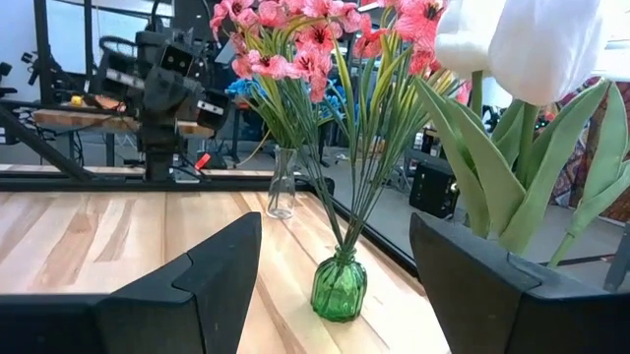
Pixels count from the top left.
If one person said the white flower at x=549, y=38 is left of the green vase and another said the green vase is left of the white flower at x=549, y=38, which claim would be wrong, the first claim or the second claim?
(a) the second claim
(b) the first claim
(b) the first claim
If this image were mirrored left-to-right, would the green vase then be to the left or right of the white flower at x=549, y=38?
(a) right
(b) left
(a) right
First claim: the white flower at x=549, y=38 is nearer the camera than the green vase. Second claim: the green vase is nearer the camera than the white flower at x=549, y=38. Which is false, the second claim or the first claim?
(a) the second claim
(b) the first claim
(a) the second claim
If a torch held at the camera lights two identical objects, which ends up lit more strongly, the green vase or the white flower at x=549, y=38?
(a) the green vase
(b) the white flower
(b) the white flower
